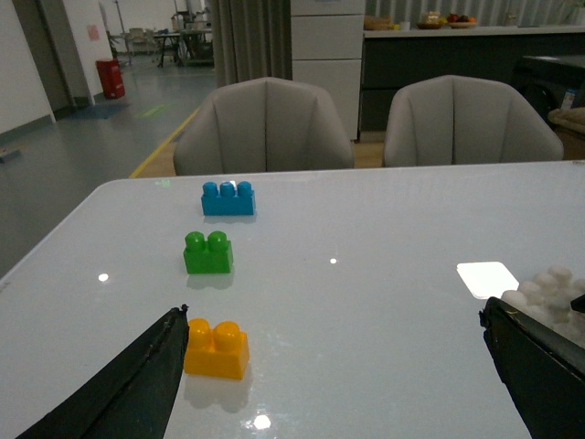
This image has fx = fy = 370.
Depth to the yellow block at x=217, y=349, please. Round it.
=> ~0.36 m
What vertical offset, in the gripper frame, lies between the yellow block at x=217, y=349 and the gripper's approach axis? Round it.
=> 0.22 m down
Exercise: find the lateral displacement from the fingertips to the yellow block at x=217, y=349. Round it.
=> 0.08 m left
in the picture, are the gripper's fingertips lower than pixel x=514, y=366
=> no
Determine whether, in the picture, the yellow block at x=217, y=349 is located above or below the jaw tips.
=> below
